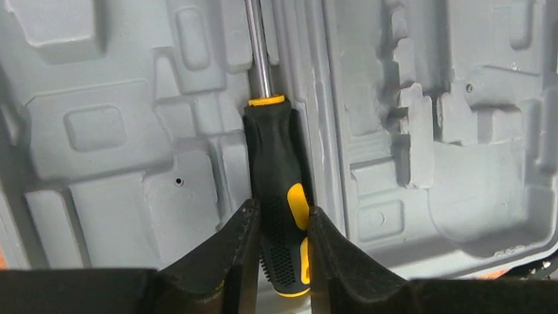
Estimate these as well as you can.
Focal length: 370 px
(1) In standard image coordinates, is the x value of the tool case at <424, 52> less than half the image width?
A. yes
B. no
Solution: B. no
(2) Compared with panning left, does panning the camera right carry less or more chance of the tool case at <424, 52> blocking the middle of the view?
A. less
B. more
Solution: B. more
